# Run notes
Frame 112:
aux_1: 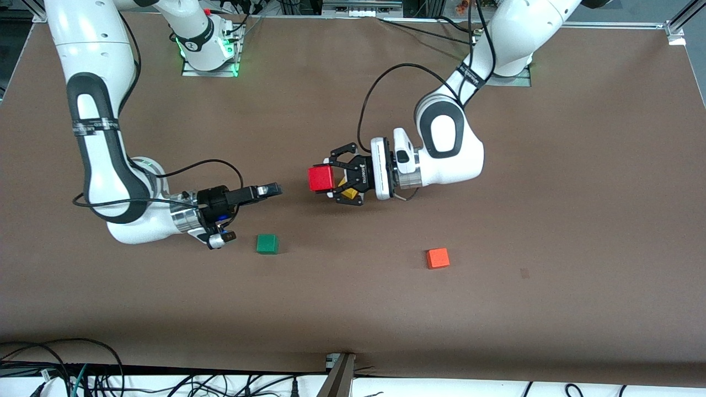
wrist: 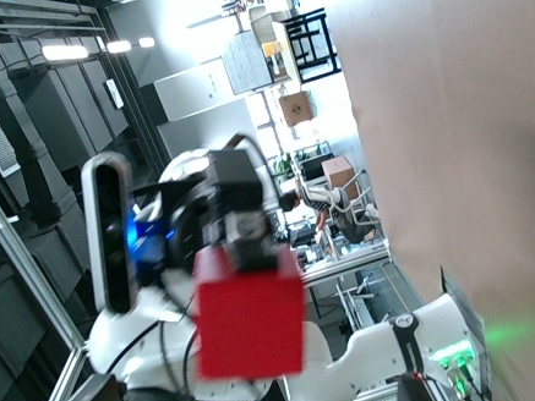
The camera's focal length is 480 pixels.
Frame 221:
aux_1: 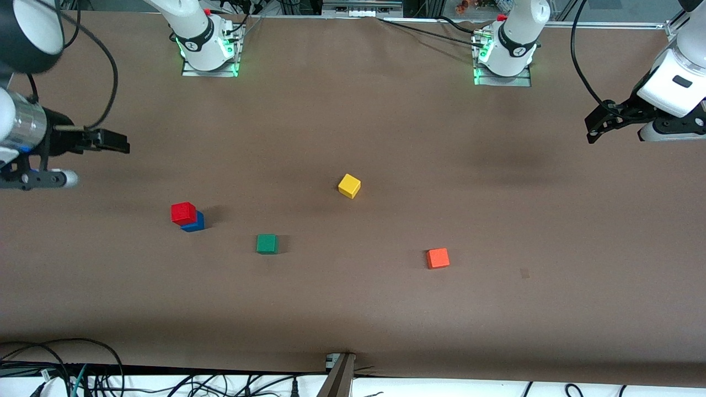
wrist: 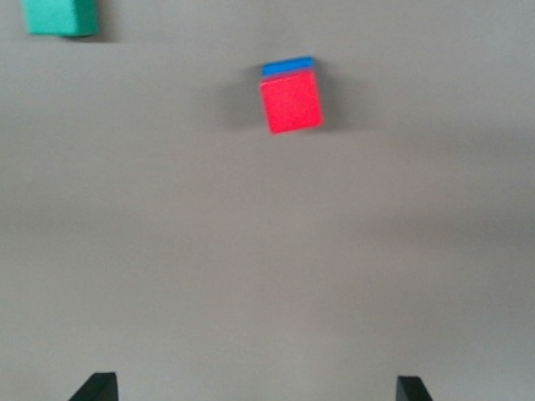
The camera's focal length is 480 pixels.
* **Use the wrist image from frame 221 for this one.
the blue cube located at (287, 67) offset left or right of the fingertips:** right: 0.8 cm
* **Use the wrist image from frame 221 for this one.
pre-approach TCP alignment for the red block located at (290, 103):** right: 1.1 cm, then up: 13.0 cm
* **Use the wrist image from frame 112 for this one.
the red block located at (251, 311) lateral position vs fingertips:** left: 0.9 cm
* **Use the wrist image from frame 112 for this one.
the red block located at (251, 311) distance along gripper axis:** 7.6 cm
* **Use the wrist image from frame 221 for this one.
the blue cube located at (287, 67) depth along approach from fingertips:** 31.1 cm
